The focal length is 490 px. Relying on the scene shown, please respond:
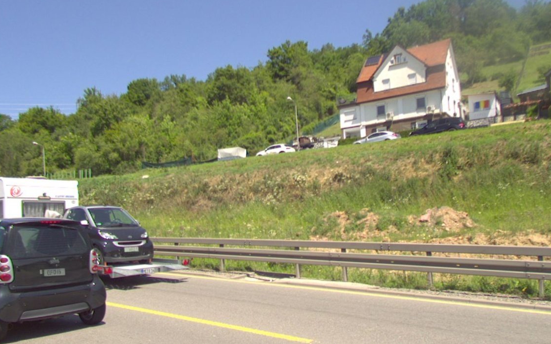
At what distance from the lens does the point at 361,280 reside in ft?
37.6

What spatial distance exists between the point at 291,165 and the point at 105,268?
34719 mm

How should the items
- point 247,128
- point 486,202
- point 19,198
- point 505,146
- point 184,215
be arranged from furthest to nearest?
point 247,128 → point 184,215 → point 505,146 → point 486,202 → point 19,198

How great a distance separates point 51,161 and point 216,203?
52.1 meters

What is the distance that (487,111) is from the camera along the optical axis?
56811 mm

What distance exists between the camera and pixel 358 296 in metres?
9.07

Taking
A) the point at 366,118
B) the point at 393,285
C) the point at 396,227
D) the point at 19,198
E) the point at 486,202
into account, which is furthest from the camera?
the point at 366,118

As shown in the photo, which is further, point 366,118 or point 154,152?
point 154,152

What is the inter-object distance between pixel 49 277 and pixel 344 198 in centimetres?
2677

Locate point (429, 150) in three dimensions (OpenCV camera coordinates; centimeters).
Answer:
(1048, -140, 3402)

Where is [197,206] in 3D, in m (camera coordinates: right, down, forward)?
(-6.29, 2.70, 38.81)

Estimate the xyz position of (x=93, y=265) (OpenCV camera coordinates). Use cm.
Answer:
(-206, 102, 541)

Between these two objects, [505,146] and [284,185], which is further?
[284,185]

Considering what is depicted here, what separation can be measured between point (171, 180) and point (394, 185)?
870 inches

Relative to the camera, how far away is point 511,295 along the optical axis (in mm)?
8685

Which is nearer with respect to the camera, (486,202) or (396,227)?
(396,227)

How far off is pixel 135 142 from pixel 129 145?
93 centimetres

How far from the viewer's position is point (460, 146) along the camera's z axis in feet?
108

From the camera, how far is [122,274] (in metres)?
5.69

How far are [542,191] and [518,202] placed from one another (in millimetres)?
1222

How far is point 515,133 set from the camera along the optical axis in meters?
33.1

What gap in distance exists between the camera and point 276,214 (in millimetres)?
32851

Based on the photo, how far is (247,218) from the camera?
33.3 meters
